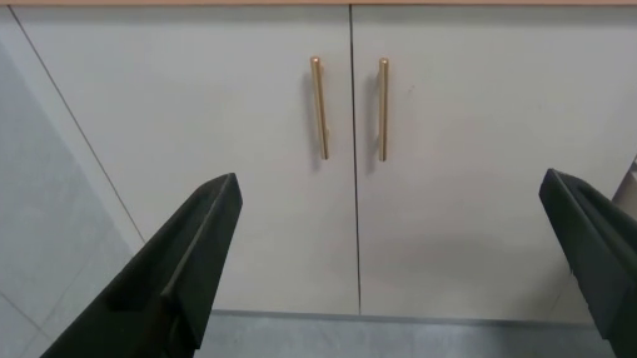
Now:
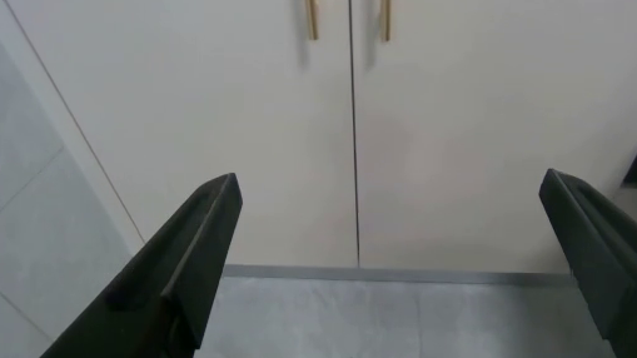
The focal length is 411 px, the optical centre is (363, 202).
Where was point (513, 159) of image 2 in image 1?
[490, 241]
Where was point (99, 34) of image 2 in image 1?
[151, 148]
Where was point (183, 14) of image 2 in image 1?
[220, 137]
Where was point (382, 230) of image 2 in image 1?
[380, 291]
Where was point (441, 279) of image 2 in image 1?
[433, 321]
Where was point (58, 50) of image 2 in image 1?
[116, 158]
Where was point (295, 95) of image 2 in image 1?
[309, 194]
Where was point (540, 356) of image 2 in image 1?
out of view
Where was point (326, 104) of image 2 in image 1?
[334, 200]
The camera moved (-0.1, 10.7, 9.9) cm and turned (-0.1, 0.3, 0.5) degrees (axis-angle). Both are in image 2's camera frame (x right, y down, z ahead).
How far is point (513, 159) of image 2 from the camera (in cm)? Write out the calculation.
Same point in image 1: (490, 241)
Lens distortion: small
Without the rotation = (490, 241) rotated by (0.1, -0.3, -0.5) degrees = (488, 239)
Parallax in y = 239 − 159 = 80 px
Pixels from centre = 239 − 202 = 37 px
Depth = (focal length × move down − pixels from centre × move ahead) / parallax = (411 × 10.7 − 37 × 9.9) / 80 = (4397.7 − 366.3) / 80 = 4031.4 / 80 = 50.4 cm
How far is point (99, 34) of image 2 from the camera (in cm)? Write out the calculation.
Same point in image 1: (151, 148)
Lens distortion: small
Without the rotation = (151, 148) rotated by (0.1, -0.3, -0.5) degrees = (148, 149)
Parallax in y = 149 − 34 = 115 px
Pixels from centre = 149 − 202 = -53 px
Depth = (focal length × move down − pixels from centre × move ahead) / parallax = (411 × 10.7 − (-53) × 9.9) / 115 = (4397.7 − (-524.7)) / 115 = 4922.4 / 115 = 42.8 cm
